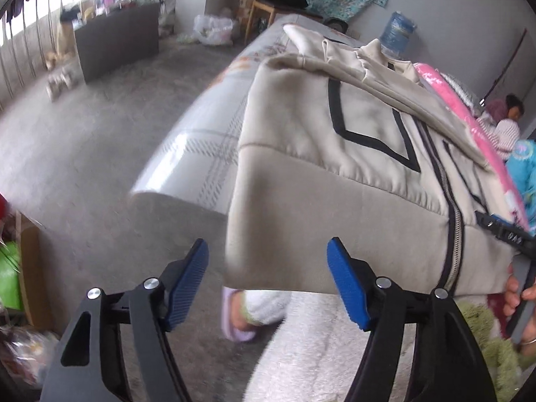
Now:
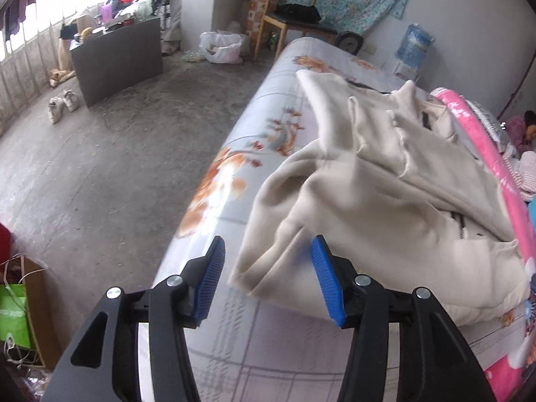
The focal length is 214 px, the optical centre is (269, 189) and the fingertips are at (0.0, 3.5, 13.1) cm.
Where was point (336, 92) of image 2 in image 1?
[314, 39]
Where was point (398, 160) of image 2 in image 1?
[359, 71]
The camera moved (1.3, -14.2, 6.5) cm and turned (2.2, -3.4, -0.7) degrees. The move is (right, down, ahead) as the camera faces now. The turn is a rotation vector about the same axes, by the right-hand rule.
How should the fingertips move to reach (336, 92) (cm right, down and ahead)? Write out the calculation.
In image 1: (314, 39)
Lens distortion: too large to triangulate
Estimated depth ~ 27.5 cm
Right of the camera ~ 9.7 cm
Down from the camera ~ -14.0 cm
Offset = (right, down, depth) - fingertips = (9.7, -14.0, 27.5) - (0.0, 3.5, 13.1) = (9.7, -17.5, 14.4) cm
Between the fingers? no
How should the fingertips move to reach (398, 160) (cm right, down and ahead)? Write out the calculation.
In image 1: (359, 71)
Lens distortion: too large to triangulate
Estimated depth ~ 21.3 cm
Right of the camera ~ 14.9 cm
Down from the camera ~ -3.3 cm
Offset = (right, down, depth) - fingertips = (14.9, -3.3, 21.3) - (0.0, 3.5, 13.1) = (14.9, -6.8, 8.2) cm
Between the fingers? no
